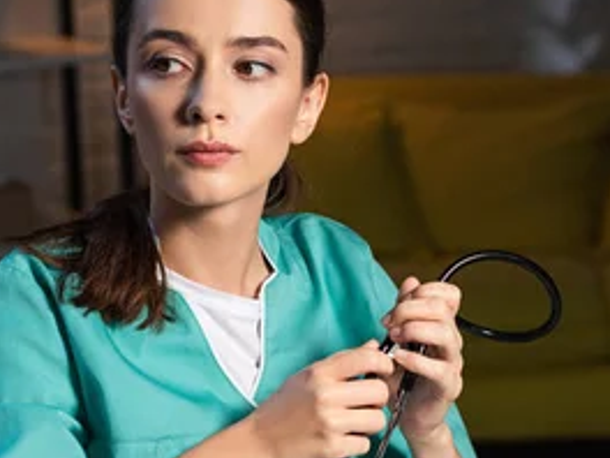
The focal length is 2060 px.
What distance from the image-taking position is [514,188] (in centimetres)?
451

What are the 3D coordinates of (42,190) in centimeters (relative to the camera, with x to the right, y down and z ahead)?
(-64, -9, 503)

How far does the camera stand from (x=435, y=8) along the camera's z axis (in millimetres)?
5186

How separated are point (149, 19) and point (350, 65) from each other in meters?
3.48

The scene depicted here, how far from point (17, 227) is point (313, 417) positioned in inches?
128

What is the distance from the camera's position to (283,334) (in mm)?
1763

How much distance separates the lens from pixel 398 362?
159cm

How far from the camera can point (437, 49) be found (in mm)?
5205

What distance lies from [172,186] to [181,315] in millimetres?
114

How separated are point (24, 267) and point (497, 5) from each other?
3644 millimetres

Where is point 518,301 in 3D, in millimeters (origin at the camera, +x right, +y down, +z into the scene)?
(423, 144, 4066)

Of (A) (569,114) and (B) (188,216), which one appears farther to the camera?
(A) (569,114)

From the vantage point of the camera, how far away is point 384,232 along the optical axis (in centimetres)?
452

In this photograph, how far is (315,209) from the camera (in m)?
4.37

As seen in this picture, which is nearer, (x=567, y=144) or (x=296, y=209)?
(x=296, y=209)

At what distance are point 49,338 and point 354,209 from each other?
9.36 ft

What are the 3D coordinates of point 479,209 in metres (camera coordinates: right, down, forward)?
(0.38, -0.04, 4.50)

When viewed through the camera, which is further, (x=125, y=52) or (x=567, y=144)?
(x=567, y=144)

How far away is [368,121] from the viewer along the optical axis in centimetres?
455

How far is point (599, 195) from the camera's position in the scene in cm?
460

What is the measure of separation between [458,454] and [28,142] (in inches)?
132
